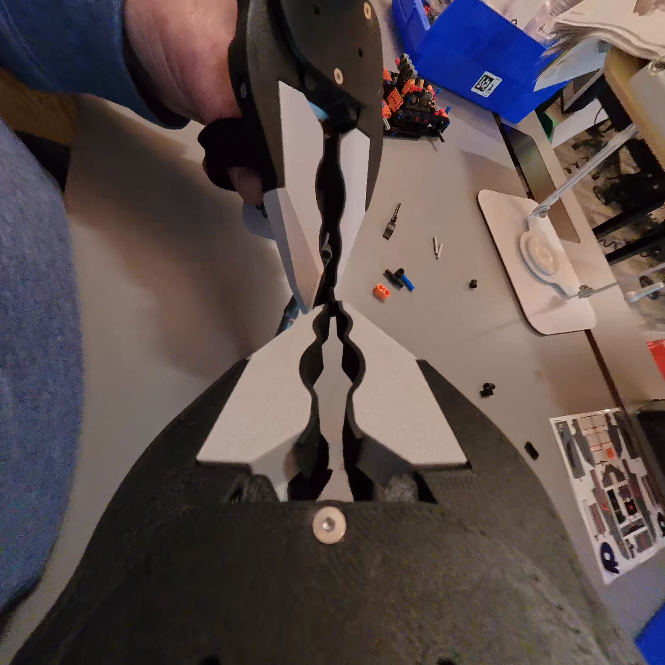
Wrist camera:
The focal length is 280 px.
Between the spot at pixel (636, 527) and the spot at pixel (463, 155), how far is it? I need it in inches. Digits only.
20.3
Estimate the distance between the camera and the spot at pixel (463, 155). I need it in inches. Digits only.
16.8
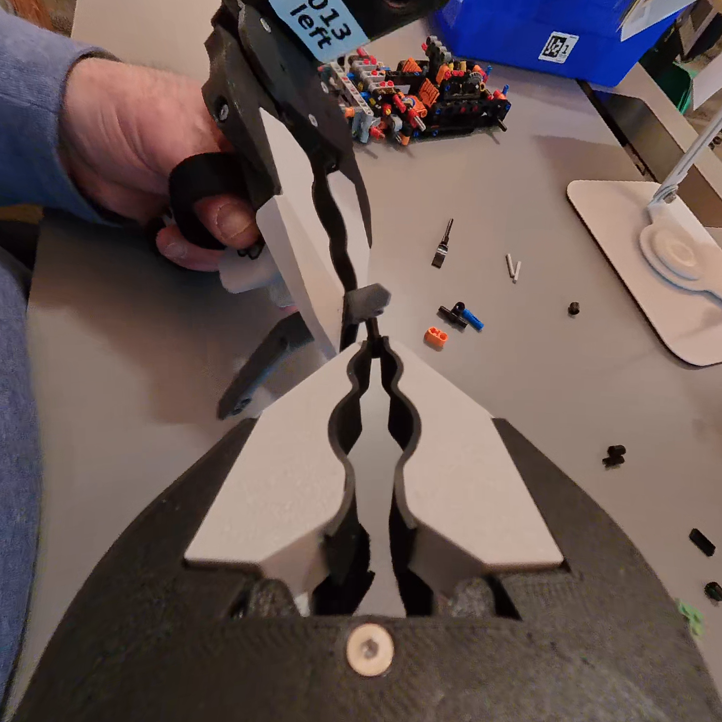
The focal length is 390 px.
Between the blue bin at pixel (539, 15) and the small grey block at pixel (367, 298), how far is it? I need it in inches. Digits only.
20.8
Estimate the distance between the camera and the orange connector at pixel (436, 337). I need it in inches. Digits only.
10.6
